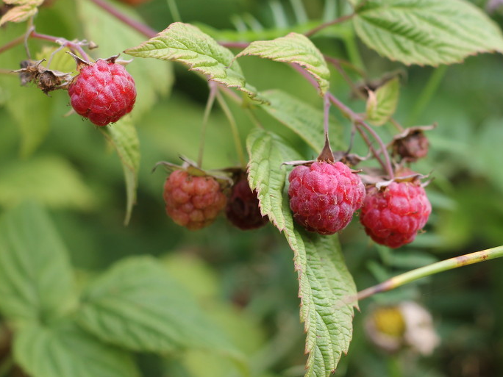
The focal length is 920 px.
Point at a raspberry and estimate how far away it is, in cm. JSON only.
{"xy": [324, 196], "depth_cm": 17.1}
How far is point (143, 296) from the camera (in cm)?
23.9
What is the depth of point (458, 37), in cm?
20.4
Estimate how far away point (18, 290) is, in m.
0.25
